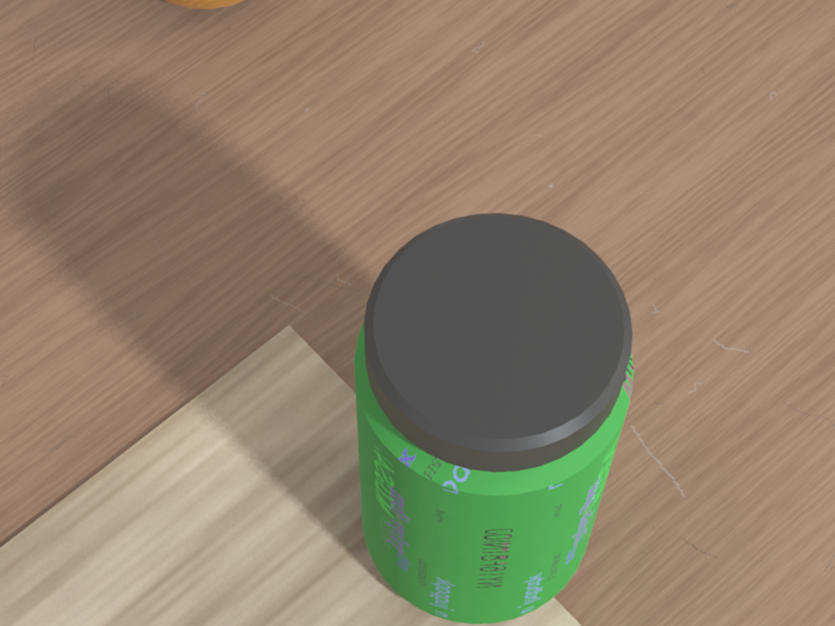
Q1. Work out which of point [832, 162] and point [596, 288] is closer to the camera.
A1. point [596, 288]

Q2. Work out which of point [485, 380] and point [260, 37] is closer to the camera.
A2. point [485, 380]

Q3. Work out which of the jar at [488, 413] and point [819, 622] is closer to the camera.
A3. jar at [488, 413]

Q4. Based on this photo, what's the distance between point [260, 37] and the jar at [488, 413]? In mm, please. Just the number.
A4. 231

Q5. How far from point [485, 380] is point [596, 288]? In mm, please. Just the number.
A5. 33

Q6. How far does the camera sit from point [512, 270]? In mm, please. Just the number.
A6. 359

